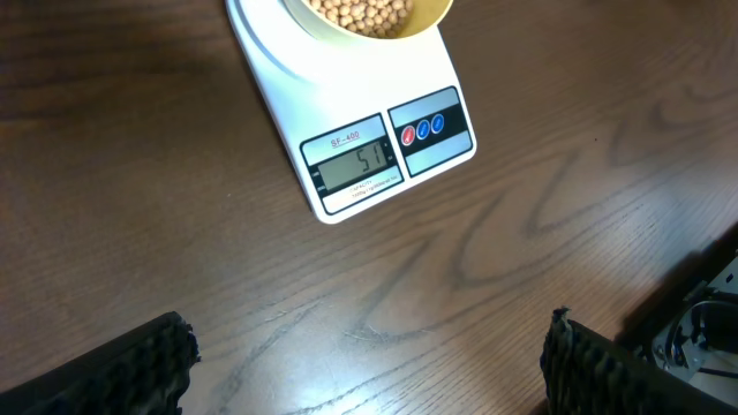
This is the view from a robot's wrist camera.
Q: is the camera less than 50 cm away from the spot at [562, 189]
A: yes
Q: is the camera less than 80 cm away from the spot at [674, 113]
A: yes
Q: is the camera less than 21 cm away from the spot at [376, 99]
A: no
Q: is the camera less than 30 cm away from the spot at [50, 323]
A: yes
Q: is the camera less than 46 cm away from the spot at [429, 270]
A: yes
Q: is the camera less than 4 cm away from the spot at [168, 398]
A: no
